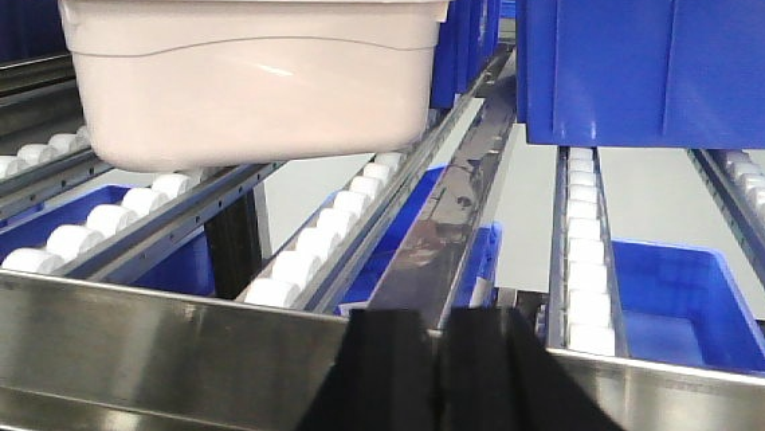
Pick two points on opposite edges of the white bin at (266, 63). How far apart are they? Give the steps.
True span ≈ 27.0 cm
Opposite edges: (76, 68), (433, 59)
Span in the image = √((433 − 76)² + (68 − 59)²) = 357 px
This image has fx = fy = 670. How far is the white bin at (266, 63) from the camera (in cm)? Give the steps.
Depth = focal length × true span ÷ span in the image = 670 × 27.0 ÷ 357 = 50.7 cm
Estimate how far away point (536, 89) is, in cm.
63.7
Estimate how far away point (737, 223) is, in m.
0.550
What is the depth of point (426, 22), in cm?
54.7
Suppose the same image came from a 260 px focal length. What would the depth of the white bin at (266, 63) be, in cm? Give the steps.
Depth = focal length × true span ÷ span in the image = 260 × 27.0 ÷ 357 = 19.7 cm
